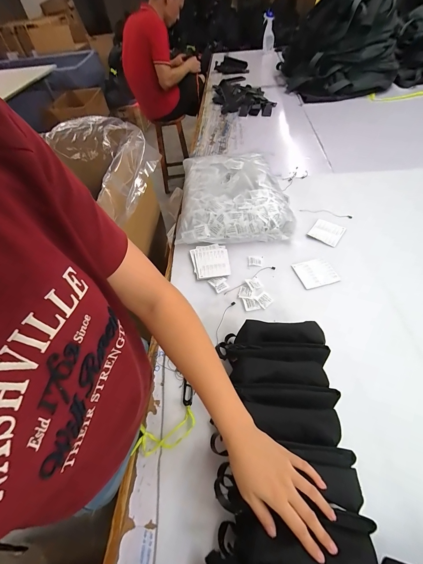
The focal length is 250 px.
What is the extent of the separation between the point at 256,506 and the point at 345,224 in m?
0.827

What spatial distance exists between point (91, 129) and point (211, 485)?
1197 mm

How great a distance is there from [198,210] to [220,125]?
35.48 inches

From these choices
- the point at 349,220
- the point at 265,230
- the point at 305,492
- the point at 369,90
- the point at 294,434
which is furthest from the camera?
the point at 369,90

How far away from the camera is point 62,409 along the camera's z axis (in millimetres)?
215

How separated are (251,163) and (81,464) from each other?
0.915 metres

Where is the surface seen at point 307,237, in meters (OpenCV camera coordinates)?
(0.301, -0.141, 0.780)

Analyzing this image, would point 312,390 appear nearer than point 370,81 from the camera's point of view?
Yes

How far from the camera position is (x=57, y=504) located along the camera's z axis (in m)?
0.250

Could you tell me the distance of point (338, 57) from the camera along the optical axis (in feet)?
5.393

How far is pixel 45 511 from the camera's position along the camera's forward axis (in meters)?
0.239

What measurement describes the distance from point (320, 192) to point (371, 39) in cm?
157.5

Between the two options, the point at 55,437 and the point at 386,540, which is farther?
the point at 386,540

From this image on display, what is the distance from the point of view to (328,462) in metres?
0.377

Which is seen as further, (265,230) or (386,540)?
(265,230)

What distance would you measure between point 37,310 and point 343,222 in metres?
0.916

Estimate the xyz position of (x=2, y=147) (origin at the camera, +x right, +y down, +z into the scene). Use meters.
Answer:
(-0.145, -0.094, 0.174)

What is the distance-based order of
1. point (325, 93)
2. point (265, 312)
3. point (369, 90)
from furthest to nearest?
point (369, 90) > point (325, 93) > point (265, 312)

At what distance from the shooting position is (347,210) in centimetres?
85.5

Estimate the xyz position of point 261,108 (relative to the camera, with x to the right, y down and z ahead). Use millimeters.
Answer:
(292, -1022, 1470)

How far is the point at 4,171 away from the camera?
0.587ft

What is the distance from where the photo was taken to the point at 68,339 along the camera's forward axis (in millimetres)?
219

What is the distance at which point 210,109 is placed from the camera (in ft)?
5.139
